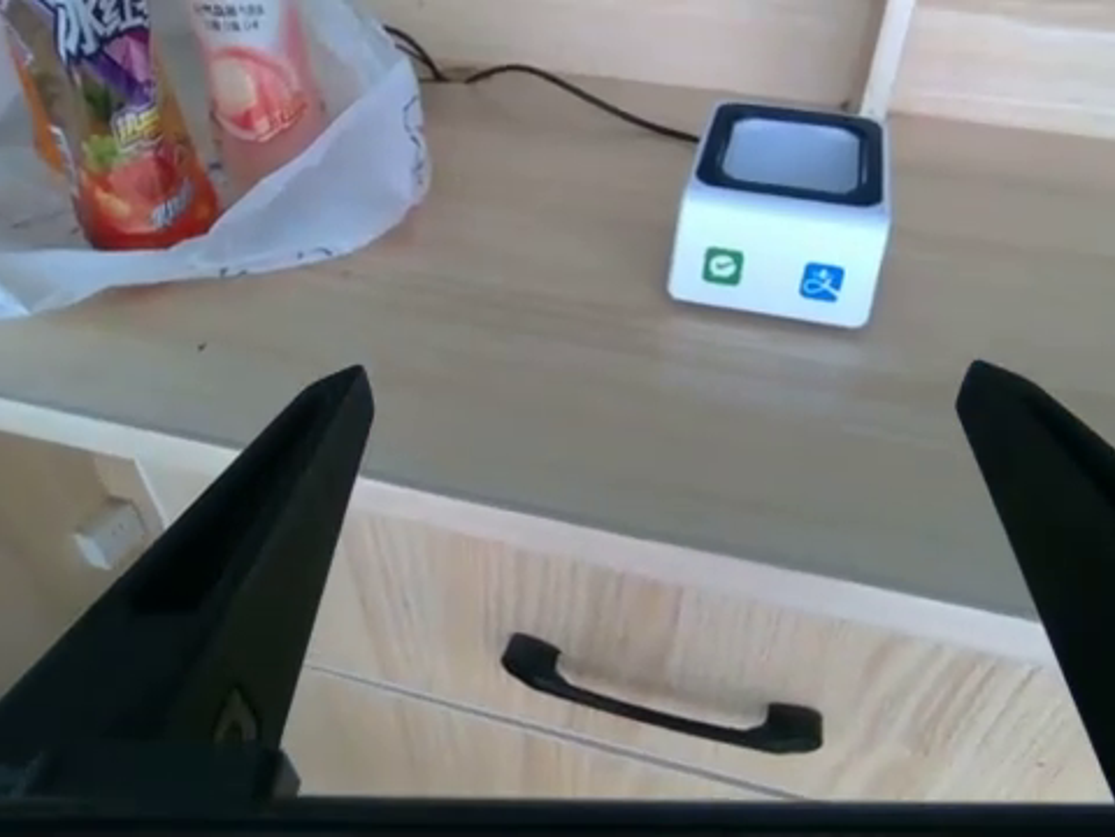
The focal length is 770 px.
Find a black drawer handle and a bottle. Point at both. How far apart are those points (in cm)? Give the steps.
Black drawer handle: at (790, 733), depth: about 30.6 cm
Bottle: at (270, 117), depth: about 40.6 cm
Gap across the image: about 38.1 cm
Depth gap = 40.6 - 30.6 = 10.0 cm
Straight-line distance = sqrt(gap across the image^2 + depth gap^2) = sqrt(38.1^2 + 10.0^2) = 39.4 cm
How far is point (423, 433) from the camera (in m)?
0.295
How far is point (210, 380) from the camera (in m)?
0.314
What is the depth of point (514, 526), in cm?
26.4
